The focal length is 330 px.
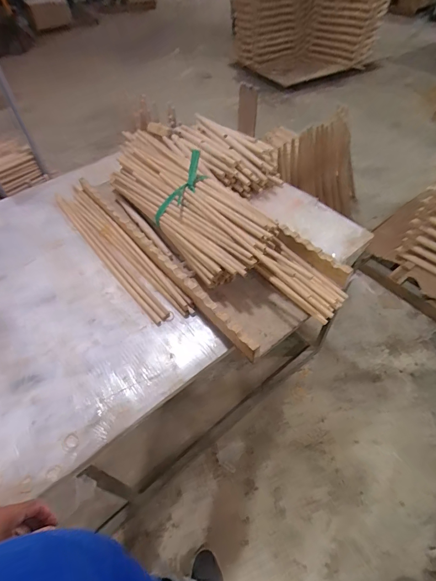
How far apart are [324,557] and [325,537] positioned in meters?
0.057

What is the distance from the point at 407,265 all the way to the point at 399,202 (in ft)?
2.531

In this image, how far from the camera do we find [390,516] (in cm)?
119.7

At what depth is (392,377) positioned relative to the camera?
154.7 cm

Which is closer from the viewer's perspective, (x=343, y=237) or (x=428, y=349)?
(x=343, y=237)

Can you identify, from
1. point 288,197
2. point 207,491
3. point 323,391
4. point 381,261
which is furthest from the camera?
point 381,261

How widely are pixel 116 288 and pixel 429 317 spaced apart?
5.285ft

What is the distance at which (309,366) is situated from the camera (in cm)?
158.0

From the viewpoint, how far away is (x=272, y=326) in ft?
2.652

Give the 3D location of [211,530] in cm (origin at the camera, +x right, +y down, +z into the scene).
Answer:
(-2.5, 88.3, 120.5)

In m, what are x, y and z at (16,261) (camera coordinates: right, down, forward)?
(-0.611, -0.090, 0.996)

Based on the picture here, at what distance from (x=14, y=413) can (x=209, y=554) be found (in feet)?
2.957

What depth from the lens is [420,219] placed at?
1.661 m

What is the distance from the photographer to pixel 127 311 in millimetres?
876

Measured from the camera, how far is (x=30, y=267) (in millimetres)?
986

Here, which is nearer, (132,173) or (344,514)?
(132,173)

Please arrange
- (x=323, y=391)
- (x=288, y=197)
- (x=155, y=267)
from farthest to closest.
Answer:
(x=323, y=391)
(x=288, y=197)
(x=155, y=267)

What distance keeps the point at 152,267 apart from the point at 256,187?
0.468m

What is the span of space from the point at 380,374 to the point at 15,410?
58.63 inches

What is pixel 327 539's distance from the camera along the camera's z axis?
1.171 metres

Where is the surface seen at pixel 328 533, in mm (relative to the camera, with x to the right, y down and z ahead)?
(397, 878, 1182)

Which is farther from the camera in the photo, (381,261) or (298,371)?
(381,261)

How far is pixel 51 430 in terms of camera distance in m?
0.684
